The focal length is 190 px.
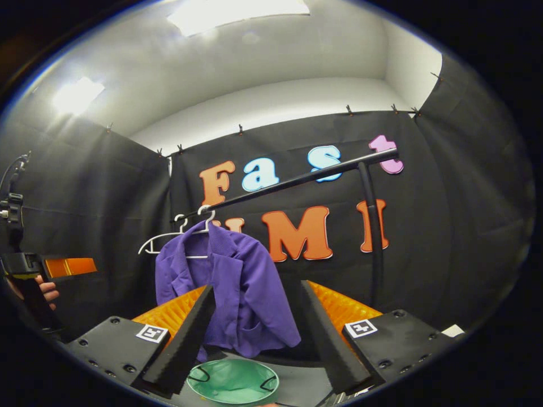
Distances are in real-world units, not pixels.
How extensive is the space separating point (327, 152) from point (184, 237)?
0.976 meters

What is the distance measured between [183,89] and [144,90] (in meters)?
0.508

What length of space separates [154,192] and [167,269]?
1.026 metres

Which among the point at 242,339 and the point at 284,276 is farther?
the point at 284,276

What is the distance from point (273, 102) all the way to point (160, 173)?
5.056 feet

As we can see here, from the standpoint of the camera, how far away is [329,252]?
88.5 cm

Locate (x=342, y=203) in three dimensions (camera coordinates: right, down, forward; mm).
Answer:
(391, 0, 940)

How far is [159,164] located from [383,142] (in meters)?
1.842

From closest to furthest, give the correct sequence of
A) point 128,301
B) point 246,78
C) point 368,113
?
1. point 128,301
2. point 368,113
3. point 246,78

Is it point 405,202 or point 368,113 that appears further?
point 368,113

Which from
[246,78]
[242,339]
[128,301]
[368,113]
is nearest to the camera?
[242,339]

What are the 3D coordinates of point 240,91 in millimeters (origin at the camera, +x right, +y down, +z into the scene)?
(-370, -1738, 2007)

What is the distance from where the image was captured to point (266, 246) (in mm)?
996

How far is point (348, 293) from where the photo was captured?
783 millimetres

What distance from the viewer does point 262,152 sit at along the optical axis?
4.059ft

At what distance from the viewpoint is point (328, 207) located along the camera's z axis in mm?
959

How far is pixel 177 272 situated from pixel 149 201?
0.955m

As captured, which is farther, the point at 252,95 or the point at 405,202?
the point at 252,95

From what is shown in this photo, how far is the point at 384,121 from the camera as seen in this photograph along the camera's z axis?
3.292 feet

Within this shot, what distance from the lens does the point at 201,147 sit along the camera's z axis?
4.818 ft

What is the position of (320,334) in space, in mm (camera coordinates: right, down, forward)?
(35, 96, 85)

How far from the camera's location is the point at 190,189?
1347 millimetres

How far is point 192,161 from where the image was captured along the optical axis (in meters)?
1.446
